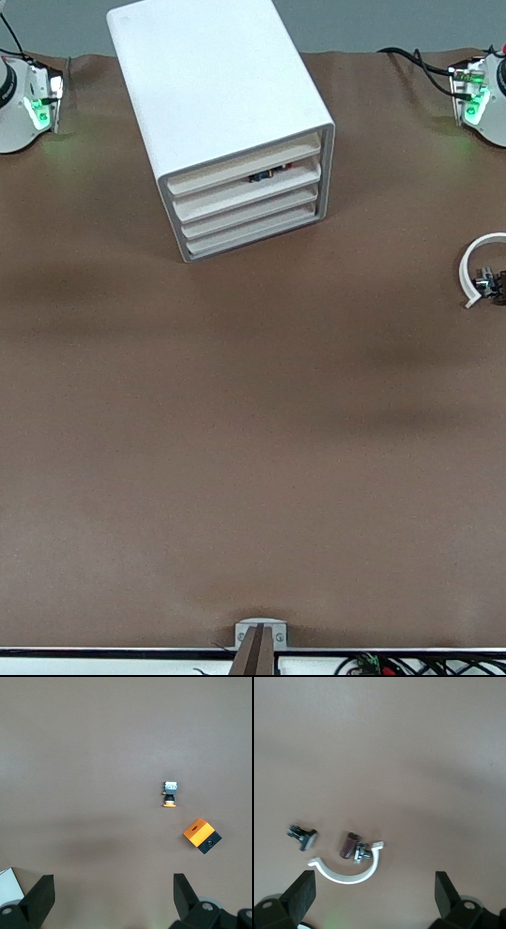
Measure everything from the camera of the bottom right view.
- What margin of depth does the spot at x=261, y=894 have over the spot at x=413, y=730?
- About 17.6 cm
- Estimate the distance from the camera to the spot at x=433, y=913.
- About 58.1 cm
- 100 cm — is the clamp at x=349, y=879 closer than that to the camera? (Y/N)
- Y
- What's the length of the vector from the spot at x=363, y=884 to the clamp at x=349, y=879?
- About 4.5 cm
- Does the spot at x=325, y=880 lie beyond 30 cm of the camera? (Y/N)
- Y
